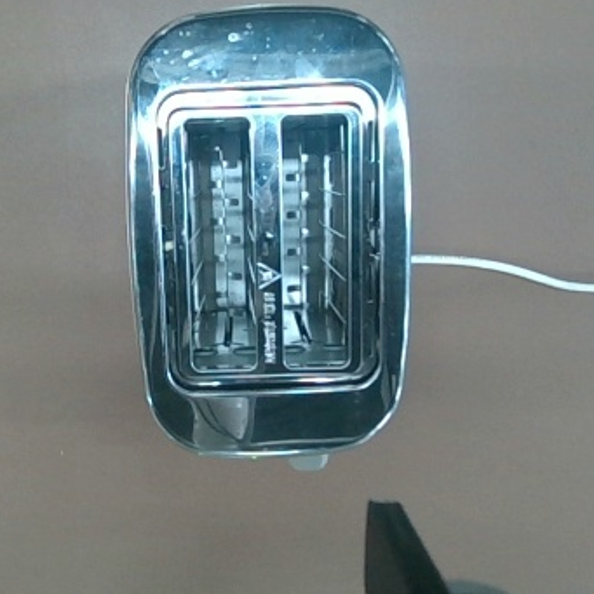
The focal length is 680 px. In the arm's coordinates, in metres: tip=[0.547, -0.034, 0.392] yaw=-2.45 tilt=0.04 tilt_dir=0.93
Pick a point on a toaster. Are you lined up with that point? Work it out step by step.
Toaster: pixel (265, 232)
Where the gripper would land: (211, 317)
Gap right in the picture ≈ 0.032 m
Gap up in the picture ≈ 0.054 m
Picture right, in the arm's axes = (cos(yaw), sin(yaw)) = (cos(-2.45), sin(-2.45)) = (-0.770, -0.638)
Picture up, in the arm's axes = (-sin(yaw), cos(yaw)) = (0.638, -0.770)
Move = gap right * picture right + gap up * picture up = 0.032 * (-0.770, -0.638) + 0.054 * (0.638, -0.770) = (0.010, -0.062) m
Target = tip + move = (0.547, -0.034) + (0.010, -0.062) = (0.557, -0.096) m
Length of the move = sqrt(0.010^2 + (-0.062)^2) = 0.063 m
Lined up (within 0.02 m)? 0.063 >= 0.02, so no
